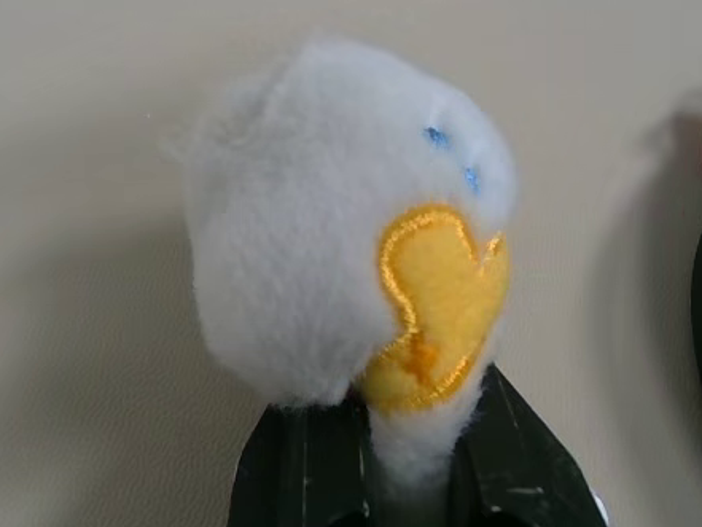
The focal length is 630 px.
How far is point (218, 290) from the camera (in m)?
0.065
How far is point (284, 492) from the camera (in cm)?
6.1
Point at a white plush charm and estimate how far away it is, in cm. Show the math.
Location: (351, 185)
Opposite edges: (195, 276), (494, 339)
Apparent size = sqrt((494 - 195)**2 + (339 - 276)**2) = 306 px
Real size ~ 3.3 cm
Distance from the camera = focal length * real size / apparent size = 630 * 3.3 / 306 = 6.8 cm
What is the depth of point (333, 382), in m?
0.067
